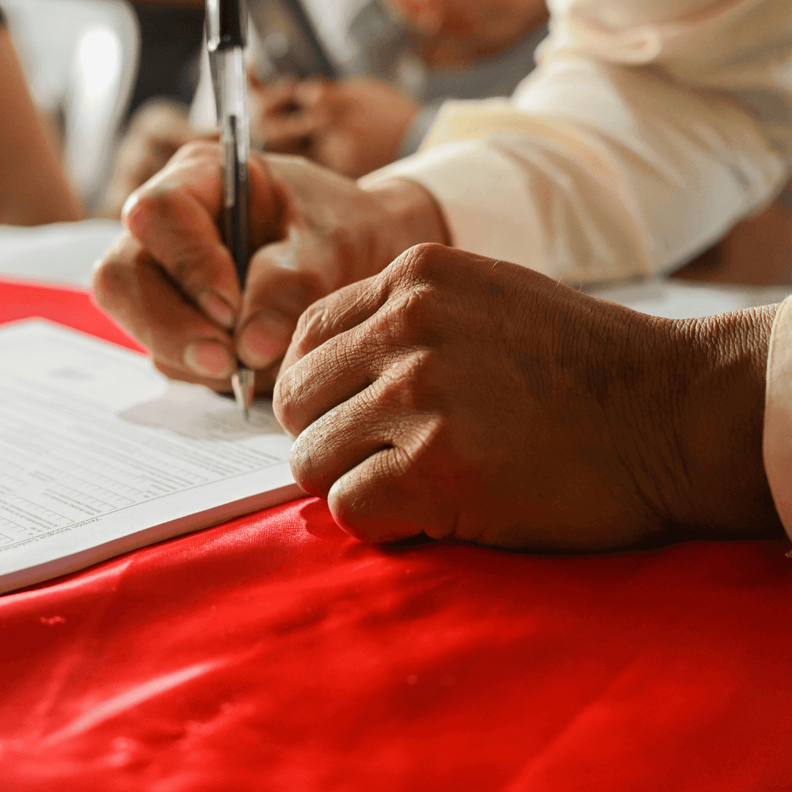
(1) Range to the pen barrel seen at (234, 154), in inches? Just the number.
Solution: 13.6
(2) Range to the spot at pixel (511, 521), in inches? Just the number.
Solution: 10.5
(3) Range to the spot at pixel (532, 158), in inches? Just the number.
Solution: 18.4
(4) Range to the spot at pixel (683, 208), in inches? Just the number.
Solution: 20.0
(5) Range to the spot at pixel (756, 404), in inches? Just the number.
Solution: 10.4
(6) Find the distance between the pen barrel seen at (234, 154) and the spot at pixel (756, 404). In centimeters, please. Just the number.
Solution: 17.0
